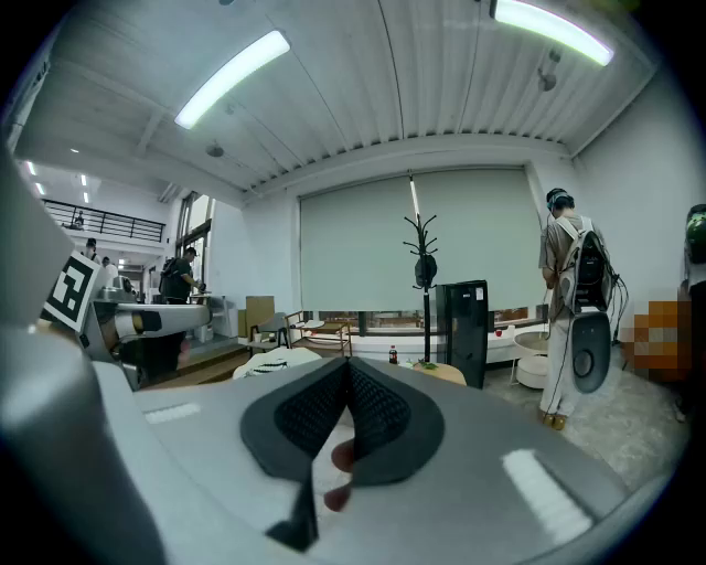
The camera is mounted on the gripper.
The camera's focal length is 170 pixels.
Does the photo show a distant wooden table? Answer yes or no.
Yes
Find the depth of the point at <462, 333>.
Its depth is about 1.19m.
